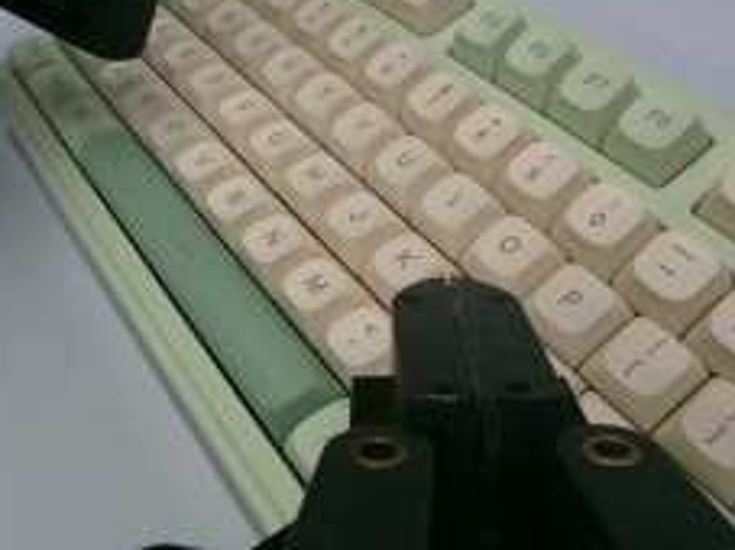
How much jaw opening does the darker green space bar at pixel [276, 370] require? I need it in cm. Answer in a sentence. Measured across, the darker green space bar at pixel [276, 370] comes to 1.7 cm.
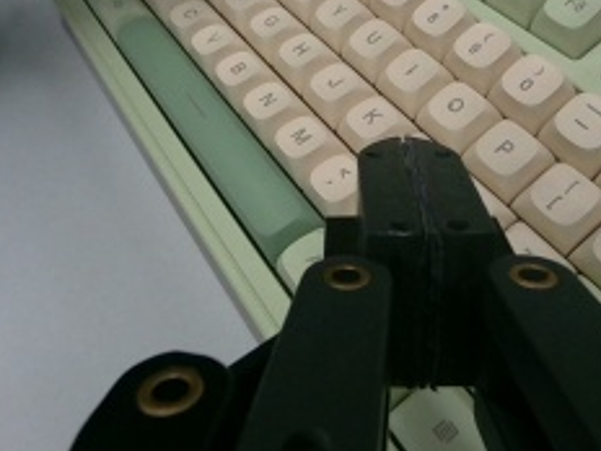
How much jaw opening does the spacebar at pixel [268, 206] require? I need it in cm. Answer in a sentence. Measured across, the spacebar at pixel [268, 206] comes to 1.6 cm.
